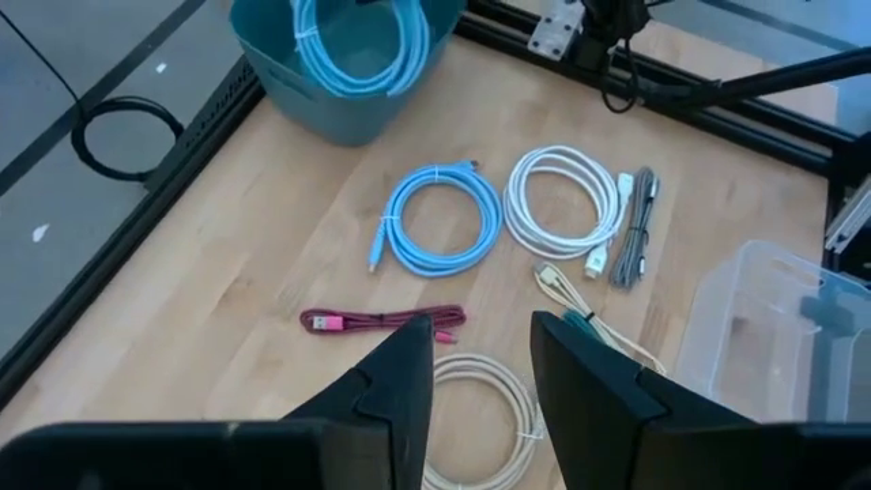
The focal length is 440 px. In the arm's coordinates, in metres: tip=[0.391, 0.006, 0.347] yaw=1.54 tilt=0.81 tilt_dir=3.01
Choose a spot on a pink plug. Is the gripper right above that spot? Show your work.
Pink plug: at (328, 324)
Where the gripper would land: (410, 430)
Error right in the image ~ -0.087 m
Error up in the image ~ 0.097 m
Image right, in the arm's axes = (cos(yaw), sin(yaw)) = (cos(1.54), sin(1.54)) = (0.031, 1.000)
Image up, in the arm's axes = (-sin(yaw), cos(yaw)) = (-1.000, 0.031)
Move = error right * image right + error up * image up = -0.087 * (0.031, 1.000) + 0.097 * (-1.000, 0.031) = (-0.100, -0.084) m
Target = tip + move = (0.391, 0.006) + (-0.100, -0.084) = (0.291, -0.078) m
Distance to move = sqrt((-0.100)**2 + (-0.084)**2) = 0.131 m
Lined up (within 0.02 m)? 0.131 >= 0.02, so no
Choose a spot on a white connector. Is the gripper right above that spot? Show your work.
White connector: at (596, 257)
Where the gripper would land: (410, 430)
Error right in the image ~ 0.203 m
Error up in the image ~ 0.182 m
Image right, in the arm's axes = (cos(yaw), sin(yaw)) = (cos(1.54), sin(1.54)) = (0.031, 1.000)
Image up, in the arm's axes = (-sin(yaw), cos(yaw)) = (-1.000, 0.031)
Move = error right * image right + error up * image up = 0.203 * (0.031, 1.000) + 0.182 * (-1.000, 0.031) = (-0.176, 0.209) m
Target = tip + move = (0.391, 0.006) + (-0.176, 0.209) = (0.215, 0.215) m
Distance to move = sqrt((-0.176)**2 + 0.209**2) = 0.273 m
Lined up (within 0.02 m)? 0.273 >= 0.02, so no
